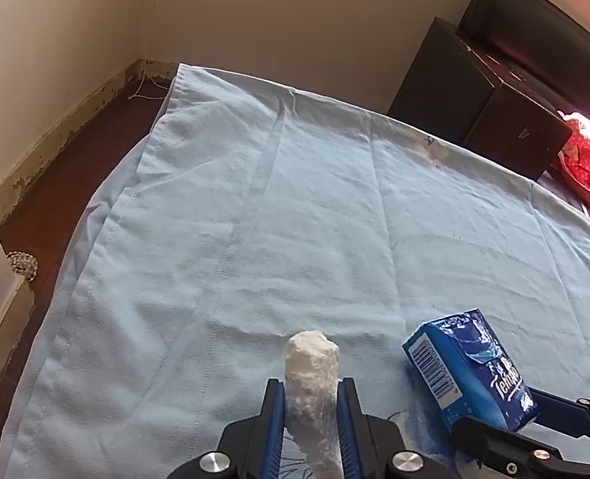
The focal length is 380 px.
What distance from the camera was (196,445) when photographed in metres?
0.134

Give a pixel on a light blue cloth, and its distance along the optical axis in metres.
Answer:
(284, 222), 0.242 metres

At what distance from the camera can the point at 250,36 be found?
1205 millimetres

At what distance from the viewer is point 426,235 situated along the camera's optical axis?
27.7cm

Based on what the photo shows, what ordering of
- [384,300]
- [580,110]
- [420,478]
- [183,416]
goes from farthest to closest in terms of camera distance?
[580,110] > [384,300] > [183,416] > [420,478]

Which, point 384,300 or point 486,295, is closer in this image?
point 384,300

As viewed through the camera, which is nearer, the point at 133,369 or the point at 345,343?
the point at 133,369

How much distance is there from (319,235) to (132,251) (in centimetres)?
11.5

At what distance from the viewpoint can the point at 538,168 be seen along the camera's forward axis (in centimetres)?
62.6

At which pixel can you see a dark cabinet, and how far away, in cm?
[488, 123], 59.8 cm

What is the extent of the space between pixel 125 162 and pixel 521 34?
1174 mm

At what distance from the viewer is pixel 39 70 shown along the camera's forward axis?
2.391 ft

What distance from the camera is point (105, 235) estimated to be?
0.586ft

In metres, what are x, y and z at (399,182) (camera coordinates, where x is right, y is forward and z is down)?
(0.088, 0.315, -0.051)

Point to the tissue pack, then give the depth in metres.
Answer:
(470, 371), 0.163 metres

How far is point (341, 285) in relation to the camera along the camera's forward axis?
220mm

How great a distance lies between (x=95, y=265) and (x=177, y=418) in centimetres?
8.0

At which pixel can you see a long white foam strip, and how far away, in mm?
(312, 371), 118 mm

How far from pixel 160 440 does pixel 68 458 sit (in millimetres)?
40

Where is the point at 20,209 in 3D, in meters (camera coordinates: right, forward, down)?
(-0.684, 0.776, -0.103)

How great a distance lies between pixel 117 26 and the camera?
3.271ft
